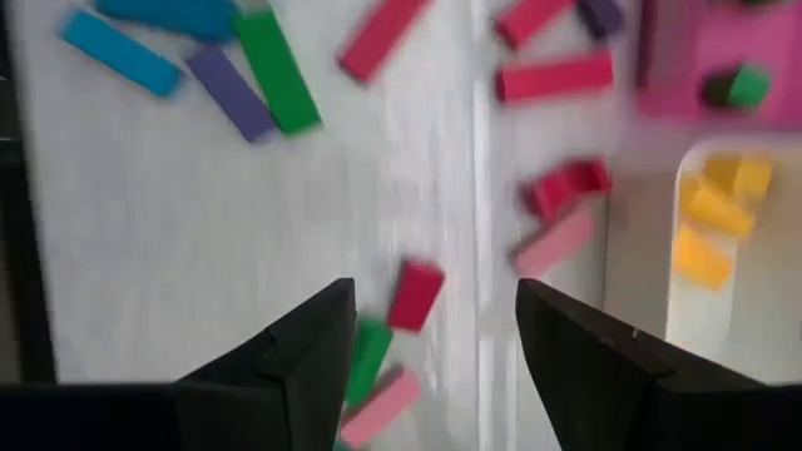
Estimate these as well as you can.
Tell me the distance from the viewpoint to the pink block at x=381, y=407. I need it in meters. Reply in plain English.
Along the camera's viewing axis, the pink block at x=381, y=407 is 0.33 meters out.
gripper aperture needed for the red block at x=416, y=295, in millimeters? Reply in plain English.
The red block at x=416, y=295 measures 34 millimeters across.
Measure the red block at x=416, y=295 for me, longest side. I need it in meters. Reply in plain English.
The span of the red block at x=416, y=295 along its longest direction is 0.06 meters.
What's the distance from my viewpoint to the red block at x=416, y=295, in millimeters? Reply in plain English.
In camera coordinates, the red block at x=416, y=295 has a depth of 330 millimeters.
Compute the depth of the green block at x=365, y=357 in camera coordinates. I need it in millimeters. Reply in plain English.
The depth of the green block at x=365, y=357 is 326 millimeters.
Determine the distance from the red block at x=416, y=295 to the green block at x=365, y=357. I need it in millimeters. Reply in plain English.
The actual distance between the red block at x=416, y=295 and the green block at x=365, y=357 is close to 64 millimeters.
